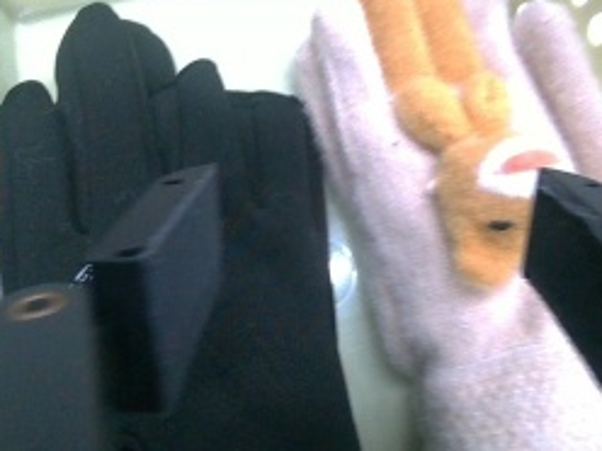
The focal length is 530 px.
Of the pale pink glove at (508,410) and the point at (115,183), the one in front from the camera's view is the pale pink glove at (508,410).
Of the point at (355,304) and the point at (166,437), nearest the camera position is the point at (166,437).
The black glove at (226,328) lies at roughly 15.0 centimetres from the camera.
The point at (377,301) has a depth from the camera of 16.4 centimetres.
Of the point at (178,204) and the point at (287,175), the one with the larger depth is the point at (287,175).
